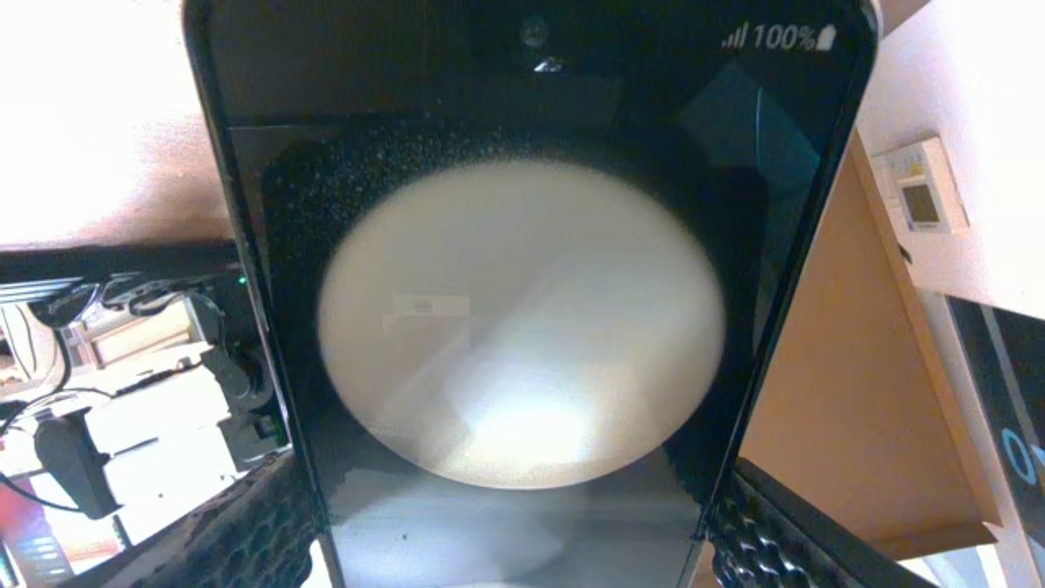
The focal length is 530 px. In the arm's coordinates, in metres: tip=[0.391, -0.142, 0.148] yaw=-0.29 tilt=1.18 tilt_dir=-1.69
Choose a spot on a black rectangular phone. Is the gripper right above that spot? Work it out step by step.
Black rectangular phone: at (523, 329)
Where the gripper would land: (517, 482)
Gap right in the picture ≈ 0.012 m
Gap up in the picture ≈ 0.022 m
Picture right, in the arm's axes = (cos(yaw), sin(yaw)) = (cos(-0.29), sin(-0.29)) = (0.958, -0.286)
Picture up, in the arm's axes = (-sin(yaw), cos(yaw)) = (0.286, 0.958)
Move = gap right × picture right + gap up × picture up = 0.012 × (0.958, -0.286) + 0.022 × (0.286, 0.958) = (0.018, 0.018) m
New position = tip + move = (0.391, -0.142) + (0.018, 0.018) = (0.409, -0.124) m
Distance to move = √(0.018² + 0.018²) = 0.025 m
Lined up (within 0.02 m)? 0.025 ≥ 0.02, so no
